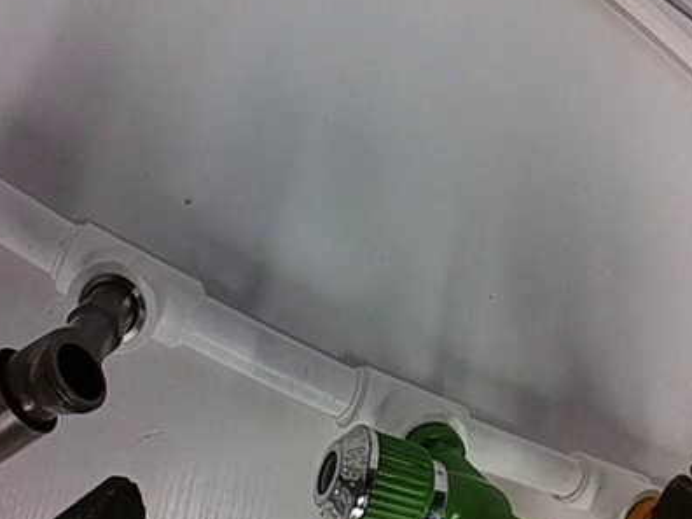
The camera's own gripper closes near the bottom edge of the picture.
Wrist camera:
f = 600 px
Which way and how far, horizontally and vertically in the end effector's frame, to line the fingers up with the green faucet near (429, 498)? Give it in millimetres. 7 mm to the right, then 68 mm down
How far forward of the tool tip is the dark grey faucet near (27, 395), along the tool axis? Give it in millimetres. 32 mm
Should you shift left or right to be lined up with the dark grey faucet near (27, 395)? left
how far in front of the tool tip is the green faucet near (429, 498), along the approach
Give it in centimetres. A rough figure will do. 5 cm
